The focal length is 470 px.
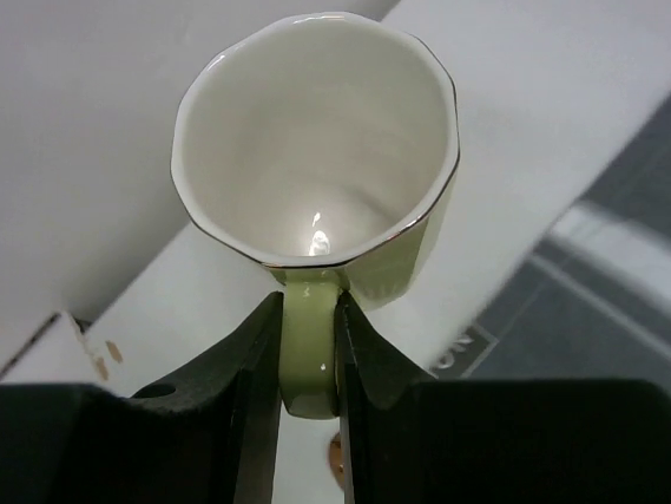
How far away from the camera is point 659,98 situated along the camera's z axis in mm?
328

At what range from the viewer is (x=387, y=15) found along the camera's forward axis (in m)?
0.466

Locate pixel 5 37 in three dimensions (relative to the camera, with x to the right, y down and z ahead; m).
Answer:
(-0.223, -0.145, 0.305)

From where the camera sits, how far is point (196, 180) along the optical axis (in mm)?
143

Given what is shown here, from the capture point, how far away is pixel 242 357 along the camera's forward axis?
0.094 meters

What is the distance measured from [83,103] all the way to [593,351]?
0.403 m

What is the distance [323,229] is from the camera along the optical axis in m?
0.198

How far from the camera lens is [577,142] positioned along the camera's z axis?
339 mm

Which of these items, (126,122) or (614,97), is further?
(126,122)

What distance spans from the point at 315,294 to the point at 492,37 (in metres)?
0.369

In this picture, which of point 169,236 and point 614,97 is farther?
point 169,236

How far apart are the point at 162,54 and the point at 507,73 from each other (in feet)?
0.936

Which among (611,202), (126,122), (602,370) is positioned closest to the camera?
(602,370)

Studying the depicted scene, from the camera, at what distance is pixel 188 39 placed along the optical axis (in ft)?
1.249

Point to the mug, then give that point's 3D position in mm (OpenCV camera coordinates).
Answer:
(316, 148), at (-7, -39, 176)

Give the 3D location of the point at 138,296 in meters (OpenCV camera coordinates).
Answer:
(-0.190, 0.043, 0.447)

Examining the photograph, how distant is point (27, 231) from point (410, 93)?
38.2 centimetres

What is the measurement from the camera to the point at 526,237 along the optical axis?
326 mm
